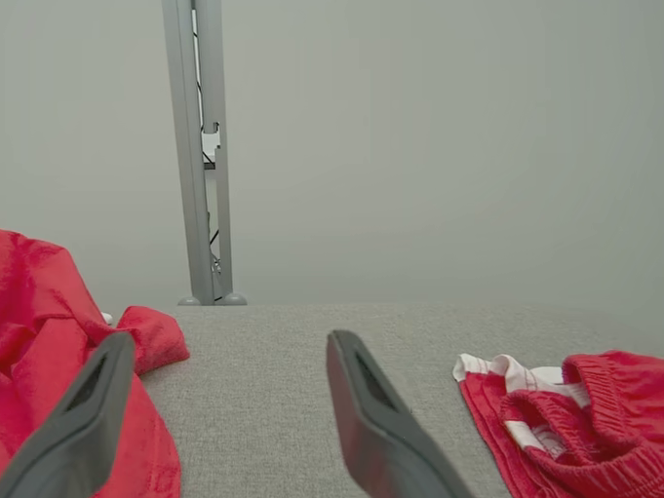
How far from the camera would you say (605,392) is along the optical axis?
0.944ft

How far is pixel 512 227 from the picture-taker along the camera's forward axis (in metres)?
0.774

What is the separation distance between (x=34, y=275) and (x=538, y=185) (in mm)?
669

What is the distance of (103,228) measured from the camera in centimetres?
68.3

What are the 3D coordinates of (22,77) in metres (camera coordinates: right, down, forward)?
(-0.411, -0.236, 0.600)

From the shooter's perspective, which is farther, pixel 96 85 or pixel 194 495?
pixel 96 85

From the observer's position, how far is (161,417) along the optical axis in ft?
0.905

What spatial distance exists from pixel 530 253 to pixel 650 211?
6.52 inches

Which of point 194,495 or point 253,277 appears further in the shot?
point 253,277

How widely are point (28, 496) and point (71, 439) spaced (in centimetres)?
1.2

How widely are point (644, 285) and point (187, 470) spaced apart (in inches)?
31.67

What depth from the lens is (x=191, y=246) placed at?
0.720 metres

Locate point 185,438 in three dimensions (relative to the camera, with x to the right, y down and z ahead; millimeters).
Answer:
(-84, 110, 261)

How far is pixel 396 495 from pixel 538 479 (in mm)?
224

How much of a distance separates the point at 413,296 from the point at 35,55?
2.114ft

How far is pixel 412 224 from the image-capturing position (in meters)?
0.755

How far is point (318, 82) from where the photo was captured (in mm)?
671

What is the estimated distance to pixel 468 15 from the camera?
66.9cm

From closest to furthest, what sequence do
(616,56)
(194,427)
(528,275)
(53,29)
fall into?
(194,427), (53,29), (616,56), (528,275)

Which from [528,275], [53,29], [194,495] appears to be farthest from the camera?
[528,275]

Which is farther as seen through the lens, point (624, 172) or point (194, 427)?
point (624, 172)

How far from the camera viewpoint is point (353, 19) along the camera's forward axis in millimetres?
651

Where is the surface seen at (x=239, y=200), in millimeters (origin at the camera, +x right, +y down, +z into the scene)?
(-137, -73, 711)
